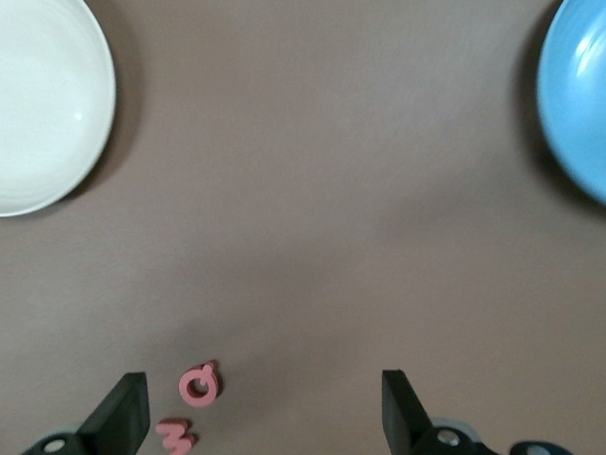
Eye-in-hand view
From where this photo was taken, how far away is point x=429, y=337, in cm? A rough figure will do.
34 centimetres.
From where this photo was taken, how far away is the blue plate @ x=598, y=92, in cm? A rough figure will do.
31 centimetres.
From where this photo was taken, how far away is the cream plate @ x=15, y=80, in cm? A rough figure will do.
34 centimetres.
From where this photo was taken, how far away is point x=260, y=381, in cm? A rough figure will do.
36 centimetres.
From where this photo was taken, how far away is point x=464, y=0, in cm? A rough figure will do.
32 centimetres.
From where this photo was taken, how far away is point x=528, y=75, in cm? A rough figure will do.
32 centimetres.
